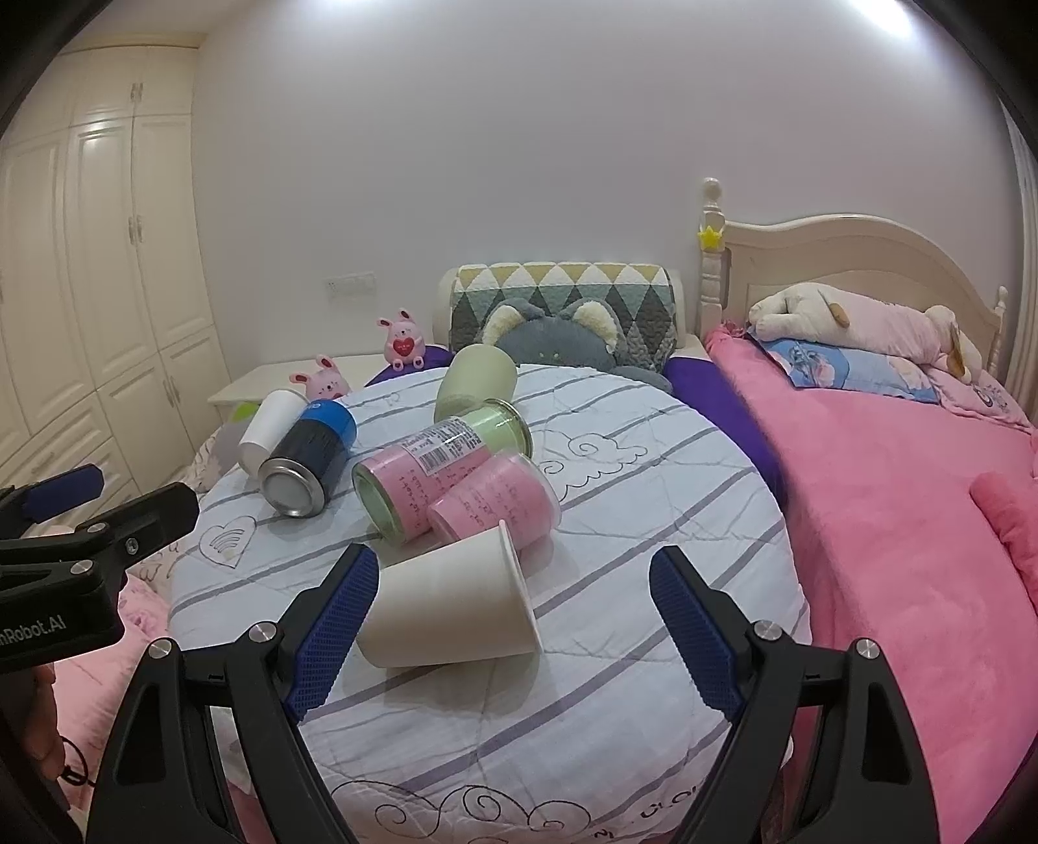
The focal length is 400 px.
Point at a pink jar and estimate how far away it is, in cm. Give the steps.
Pixel: (497, 504)
Opposite edges: (468, 476), (524, 549)
Apparent span = √((524 − 468)² + (549 − 476)²) = 92 px
True span ≈ 5.8 cm
Distance from the camera = focal length × true span / apparent span = 400 × 5.8 / 92 = 25.2 cm
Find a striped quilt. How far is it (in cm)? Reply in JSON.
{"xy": [617, 702], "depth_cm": 16.3}
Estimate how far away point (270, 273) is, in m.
1.39
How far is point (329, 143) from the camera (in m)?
1.05
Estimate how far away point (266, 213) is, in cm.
123.5
